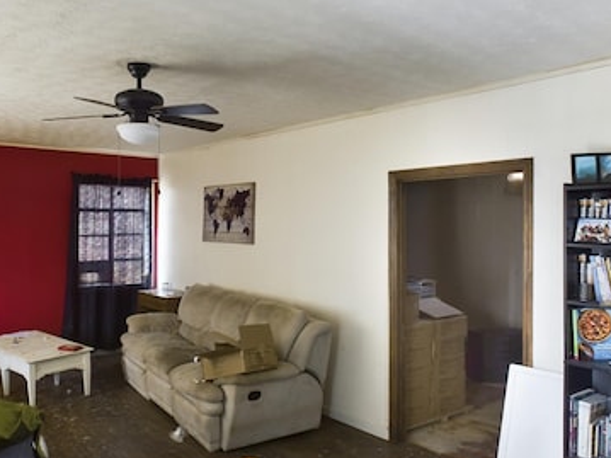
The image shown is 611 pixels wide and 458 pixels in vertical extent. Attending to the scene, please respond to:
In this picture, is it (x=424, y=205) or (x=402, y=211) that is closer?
(x=402, y=211)

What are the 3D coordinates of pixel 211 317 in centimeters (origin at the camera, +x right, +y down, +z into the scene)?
(-87, 80, 513)

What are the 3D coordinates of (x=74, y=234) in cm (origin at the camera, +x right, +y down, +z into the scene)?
(-260, 6, 610)

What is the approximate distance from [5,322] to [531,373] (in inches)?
199

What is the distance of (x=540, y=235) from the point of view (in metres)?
3.41

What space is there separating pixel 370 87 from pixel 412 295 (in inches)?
67.2

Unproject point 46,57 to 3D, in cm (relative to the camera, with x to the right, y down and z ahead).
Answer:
(-136, -90, 281)

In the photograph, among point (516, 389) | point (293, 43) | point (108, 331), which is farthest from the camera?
point (108, 331)

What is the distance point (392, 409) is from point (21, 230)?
13.9 ft

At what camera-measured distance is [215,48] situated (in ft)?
8.95

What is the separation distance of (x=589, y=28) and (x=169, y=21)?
1.84 meters

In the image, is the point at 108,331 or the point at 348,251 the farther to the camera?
the point at 108,331

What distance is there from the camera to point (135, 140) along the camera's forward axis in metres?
2.93

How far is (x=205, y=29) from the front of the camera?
2468mm

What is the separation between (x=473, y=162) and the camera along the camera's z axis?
3.70 metres

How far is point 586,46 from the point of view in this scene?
2.89 m

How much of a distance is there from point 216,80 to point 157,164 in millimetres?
3837

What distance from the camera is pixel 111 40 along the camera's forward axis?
2572 millimetres

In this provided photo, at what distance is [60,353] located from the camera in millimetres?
4620

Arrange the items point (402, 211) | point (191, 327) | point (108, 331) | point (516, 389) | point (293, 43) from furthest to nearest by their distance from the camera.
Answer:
point (108, 331) > point (191, 327) > point (402, 211) > point (516, 389) > point (293, 43)

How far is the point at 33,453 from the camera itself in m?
2.20

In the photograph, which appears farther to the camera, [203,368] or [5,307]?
[5,307]

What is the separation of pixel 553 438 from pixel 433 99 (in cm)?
214
